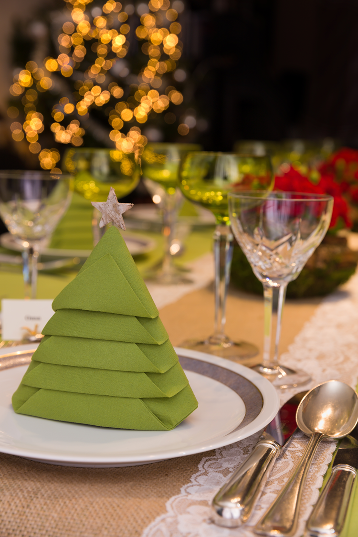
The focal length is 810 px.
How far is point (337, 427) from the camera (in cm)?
60.5
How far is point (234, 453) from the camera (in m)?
0.573
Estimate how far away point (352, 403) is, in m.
0.625
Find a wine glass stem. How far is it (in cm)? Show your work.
Location: (221, 279)
Opposite edges: (218, 344), (224, 225)
Size in pixels = √((224 - 218)² + (344 - 225)²) = 119 px
Real size ≈ 12.9 cm
Distance from the camera = focal length · real size / size in pixels = 810 · 12.9 / 119 = 87.8 cm
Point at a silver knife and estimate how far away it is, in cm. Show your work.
Location: (255, 469)
Opposite edges: (221, 524), (302, 391)
Size in pixels = √((302 - 221)² + (524 - 391)²) = 156 px
Real size ≈ 9.8 cm
Distance from the camera = focal length · real size / size in pixels = 810 · 9.8 / 156 = 50.9 cm
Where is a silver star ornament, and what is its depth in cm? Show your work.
Location: (112, 210)
Opposite edges: (109, 189), (123, 230)
Size in pixels = √((123 - 109)² + (230 - 189)²) = 43 px
Real size ≈ 3.1 cm
Distance from the camera = focal length · real size / size in pixels = 810 · 3.1 / 43 = 58.4 cm
